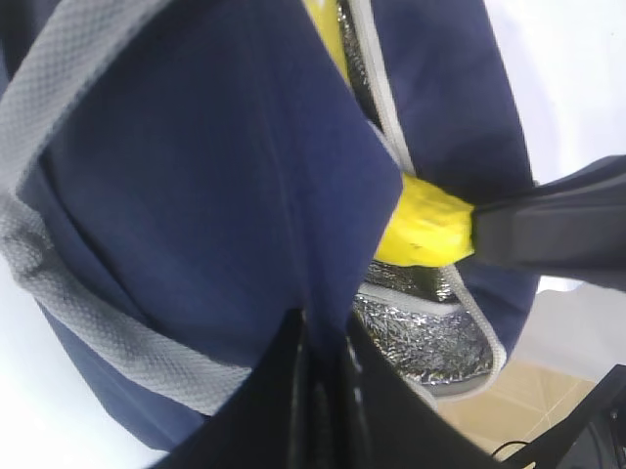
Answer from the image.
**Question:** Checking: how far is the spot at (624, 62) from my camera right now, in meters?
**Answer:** 0.550 meters

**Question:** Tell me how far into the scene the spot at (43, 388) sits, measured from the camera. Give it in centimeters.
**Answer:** 28.5 centimeters

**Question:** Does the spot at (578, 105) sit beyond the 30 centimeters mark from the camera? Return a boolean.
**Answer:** True

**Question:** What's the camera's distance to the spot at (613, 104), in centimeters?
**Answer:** 54.1 centimeters

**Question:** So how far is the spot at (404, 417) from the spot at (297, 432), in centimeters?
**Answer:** 1.6 centimeters

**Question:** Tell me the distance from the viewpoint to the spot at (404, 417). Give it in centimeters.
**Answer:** 7.3 centimeters

